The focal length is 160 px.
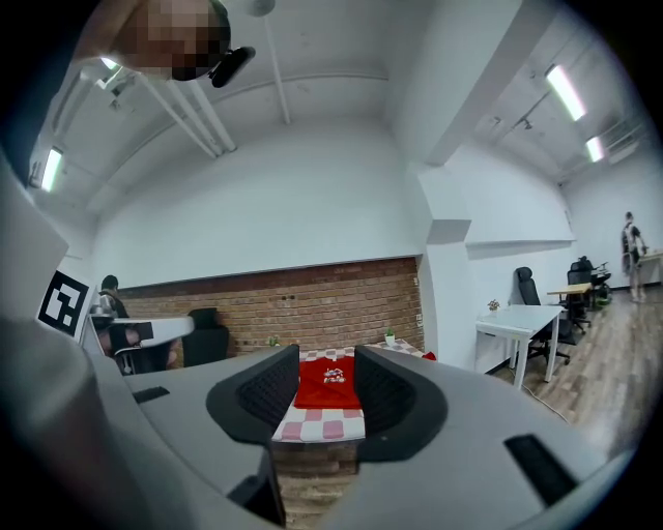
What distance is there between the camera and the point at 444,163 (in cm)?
97.5

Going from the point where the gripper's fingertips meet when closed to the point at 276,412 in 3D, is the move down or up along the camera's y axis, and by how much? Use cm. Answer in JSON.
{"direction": "down", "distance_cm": 3.3}

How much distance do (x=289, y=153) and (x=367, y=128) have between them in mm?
891

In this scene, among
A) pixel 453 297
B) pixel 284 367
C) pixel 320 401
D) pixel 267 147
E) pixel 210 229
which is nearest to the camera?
pixel 284 367

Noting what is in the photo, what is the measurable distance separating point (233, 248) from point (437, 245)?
1.620 meters

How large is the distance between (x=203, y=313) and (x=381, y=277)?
60.11 inches

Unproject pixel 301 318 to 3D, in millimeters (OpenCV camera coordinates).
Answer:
(-197, 378, 1206)

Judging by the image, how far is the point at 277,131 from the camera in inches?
51.46

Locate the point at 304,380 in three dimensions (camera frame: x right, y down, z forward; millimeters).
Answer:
(-120, 582, 727)

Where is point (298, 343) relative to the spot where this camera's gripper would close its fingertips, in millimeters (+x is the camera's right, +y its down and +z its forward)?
(-216, 527, 1071)

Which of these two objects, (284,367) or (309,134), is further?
(309,134)

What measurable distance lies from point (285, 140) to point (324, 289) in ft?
5.005

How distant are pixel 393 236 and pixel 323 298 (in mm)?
733

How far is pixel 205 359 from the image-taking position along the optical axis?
3.212 feet

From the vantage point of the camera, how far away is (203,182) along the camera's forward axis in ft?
4.055

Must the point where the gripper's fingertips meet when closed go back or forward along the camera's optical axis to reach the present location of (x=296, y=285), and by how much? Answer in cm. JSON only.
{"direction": "forward", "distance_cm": 113.5}

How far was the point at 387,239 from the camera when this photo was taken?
1.146 metres

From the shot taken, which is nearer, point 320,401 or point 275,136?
point 320,401

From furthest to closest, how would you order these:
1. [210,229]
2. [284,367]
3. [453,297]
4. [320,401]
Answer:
1. [210,229]
2. [453,297]
3. [320,401]
4. [284,367]

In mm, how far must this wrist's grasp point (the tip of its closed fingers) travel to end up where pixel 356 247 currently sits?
1077

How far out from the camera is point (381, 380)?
0.074 metres

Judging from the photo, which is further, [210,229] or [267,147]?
[267,147]

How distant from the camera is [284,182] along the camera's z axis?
121.2 centimetres

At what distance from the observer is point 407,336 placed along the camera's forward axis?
1174mm

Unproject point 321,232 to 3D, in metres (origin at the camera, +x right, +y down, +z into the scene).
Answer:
(-0.039, -0.288, 1.151)

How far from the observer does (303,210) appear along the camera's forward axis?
46.28 inches

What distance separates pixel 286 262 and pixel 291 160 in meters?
0.956
